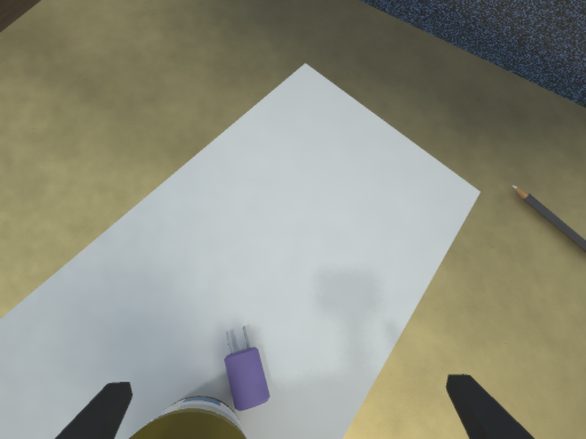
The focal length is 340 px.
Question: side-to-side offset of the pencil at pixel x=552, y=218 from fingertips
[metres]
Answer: 0.284m right, more or less.

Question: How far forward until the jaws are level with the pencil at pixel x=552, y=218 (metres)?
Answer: Around 0.269m forward.

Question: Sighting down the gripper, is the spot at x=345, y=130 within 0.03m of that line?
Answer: no

